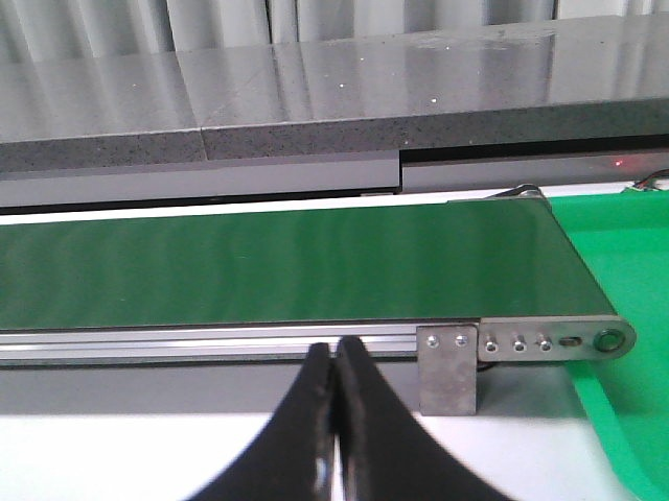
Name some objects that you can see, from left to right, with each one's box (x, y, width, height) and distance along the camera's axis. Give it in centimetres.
- bright green panel: [0, 198, 612, 131], 33.2 cm
- metal bracket: [417, 325, 61, 90], 29.0 cm
- metal bracket: [478, 315, 159, 47], 27.3 cm
- bright green panel: [551, 193, 118, 307], 45.7 cm

